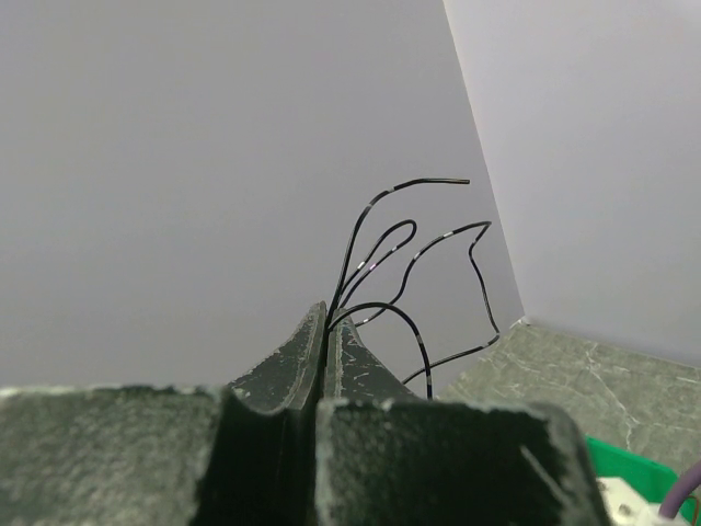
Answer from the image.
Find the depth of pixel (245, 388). 0.079 m.
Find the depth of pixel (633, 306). 0.912 m.
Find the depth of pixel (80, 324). 0.623 m.
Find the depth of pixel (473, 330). 1.081 m.
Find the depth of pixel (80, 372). 0.632 m.
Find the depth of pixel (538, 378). 0.955 m.
